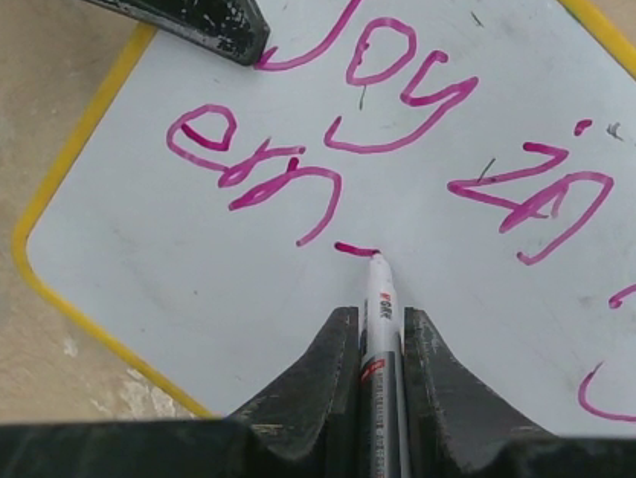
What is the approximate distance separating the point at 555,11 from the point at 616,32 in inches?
0.70

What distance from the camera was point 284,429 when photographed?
7.6 cm

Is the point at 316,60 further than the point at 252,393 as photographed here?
No

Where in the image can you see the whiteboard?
(499, 316)

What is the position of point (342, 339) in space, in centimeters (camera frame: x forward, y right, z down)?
(11.8, 0.5, 2.0)

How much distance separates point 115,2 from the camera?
18.0 centimetres

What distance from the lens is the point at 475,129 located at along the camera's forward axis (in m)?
0.175

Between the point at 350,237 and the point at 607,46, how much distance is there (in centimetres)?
9.6

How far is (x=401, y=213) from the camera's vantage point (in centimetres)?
19.1

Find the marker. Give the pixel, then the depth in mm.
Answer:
(379, 385), 115 mm

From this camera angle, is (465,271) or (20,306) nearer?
(465,271)

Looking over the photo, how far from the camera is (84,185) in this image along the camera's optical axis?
0.219 m

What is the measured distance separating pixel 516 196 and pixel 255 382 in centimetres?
12.0

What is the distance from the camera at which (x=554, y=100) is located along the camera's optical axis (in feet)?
0.542

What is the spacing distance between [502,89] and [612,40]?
32mm

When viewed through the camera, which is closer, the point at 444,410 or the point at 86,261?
the point at 444,410

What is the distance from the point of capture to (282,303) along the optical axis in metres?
0.215

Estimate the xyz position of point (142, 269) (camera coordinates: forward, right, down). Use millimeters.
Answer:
(226, -63, 11)

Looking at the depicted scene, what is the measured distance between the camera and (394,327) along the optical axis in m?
0.143
